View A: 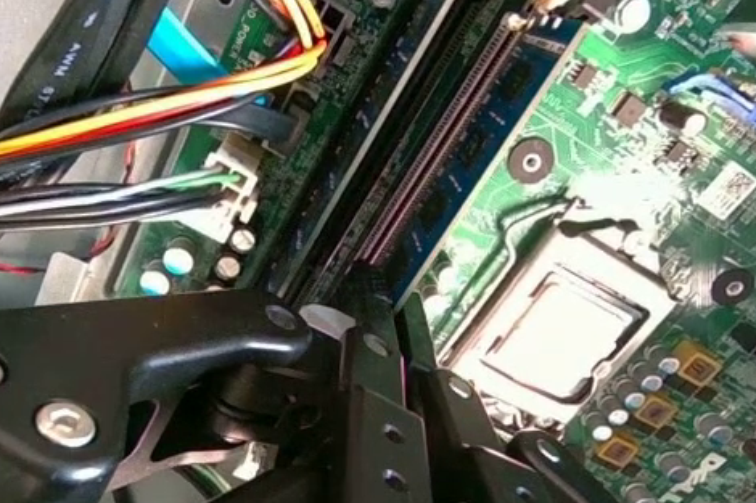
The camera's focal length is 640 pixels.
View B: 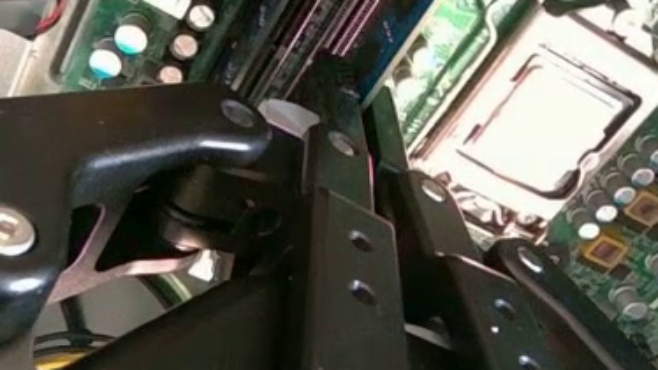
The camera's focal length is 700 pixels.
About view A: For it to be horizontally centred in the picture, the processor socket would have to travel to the left.
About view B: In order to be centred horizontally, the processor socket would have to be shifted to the left.
